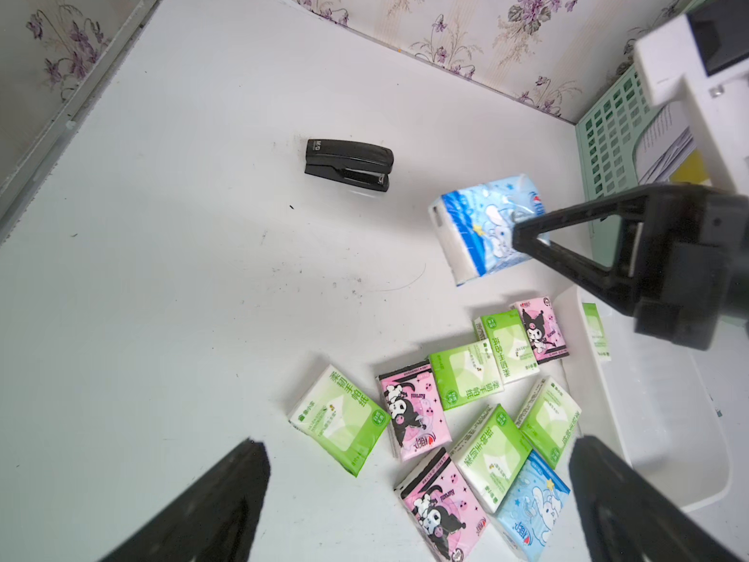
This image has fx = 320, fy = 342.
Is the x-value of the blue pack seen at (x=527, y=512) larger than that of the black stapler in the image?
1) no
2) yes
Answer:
2) yes
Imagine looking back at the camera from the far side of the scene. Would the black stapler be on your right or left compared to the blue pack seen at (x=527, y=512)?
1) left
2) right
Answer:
2) right
